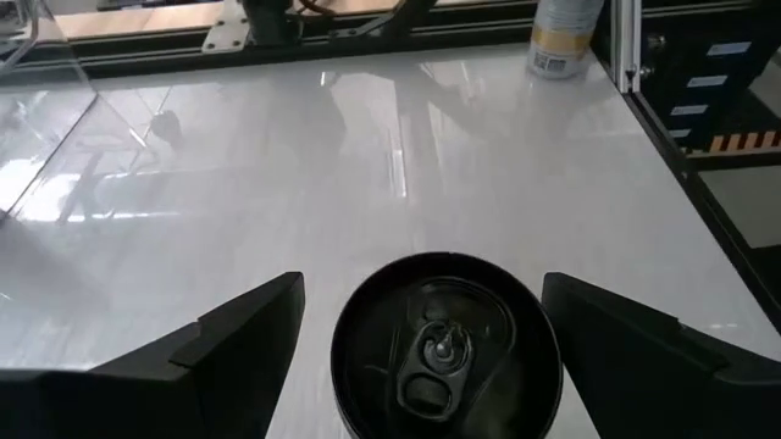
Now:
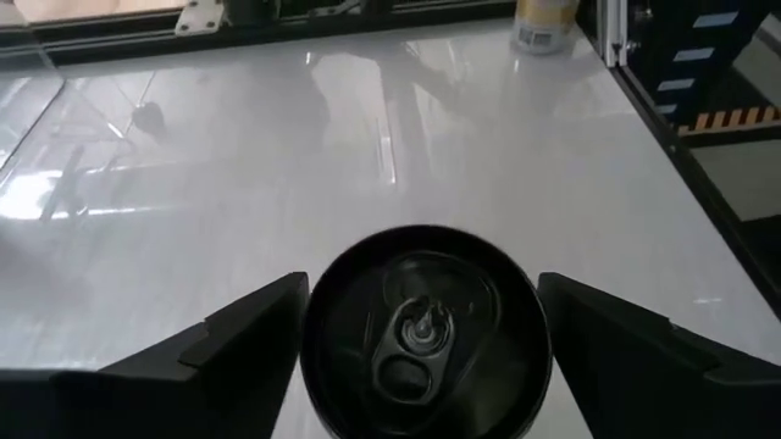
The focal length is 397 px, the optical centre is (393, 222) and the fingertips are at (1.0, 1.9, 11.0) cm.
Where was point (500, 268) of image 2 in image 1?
[513, 291]
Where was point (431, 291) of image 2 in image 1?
[451, 314]
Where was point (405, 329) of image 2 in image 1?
[427, 349]
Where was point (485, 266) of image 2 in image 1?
[500, 292]
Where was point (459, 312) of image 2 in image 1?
[476, 334]
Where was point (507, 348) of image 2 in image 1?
[518, 369]
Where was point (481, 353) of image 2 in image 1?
[497, 372]
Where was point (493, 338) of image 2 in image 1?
[508, 358]
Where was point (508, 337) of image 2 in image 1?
[518, 360]
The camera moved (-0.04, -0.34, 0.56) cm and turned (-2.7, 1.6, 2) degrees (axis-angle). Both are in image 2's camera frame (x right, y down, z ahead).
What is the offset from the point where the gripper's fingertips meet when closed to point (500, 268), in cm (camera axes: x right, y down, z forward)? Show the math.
In image 1: (513, 291)
Lens distortion: small
Corrected for the turn = (513, 291) rotated by (2.7, -1.6, -2) degrees = (502, 267)
Disparity in x = 502 - 500 = 2 px, too small to triangulate
Depth ≈ 9.9 cm
Right of the camera = (x - centre x) * depth / focal length = (500 - 393) * 9.9 / 397 = 2.7 cm
Down from the camera = (y - centre y) * depth / focal length = (268 - 222) * 9.9 / 397 = 1.1 cm
From the fingertips = (right, down, depth) - fingertips = (2.7, 1.1, 9.9) - (1.0, 1.9, 11.0) = (1.7, -0.8, -1.1) cm
Between the fingers? maybe
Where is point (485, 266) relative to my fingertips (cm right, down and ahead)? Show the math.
In image 1: (500, 292)
Lens distortion: small
Corrected for the turn = (500, 292) rotated by (2.7, -1.6, -2) degrees = (490, 269)
Disparity in x = 490 - 485 = 5 px, too small to triangulate
Depth ≈ 10.1 cm
Right of the camera = (x - centre x) * depth / focal length = (485 - 393) * 10.1 / 397 = 2.3 cm
Down from the camera = (y - centre y) * depth / focal length = (266 - 222) * 10.1 / 397 = 1.1 cm
From the fingertips = (right, down, depth) - fingertips = (2.3, 1.1, 10.1) - (1.0, 1.9, 11.0) = (1.3, -0.8, -0.9) cm
Between the fingers? maybe
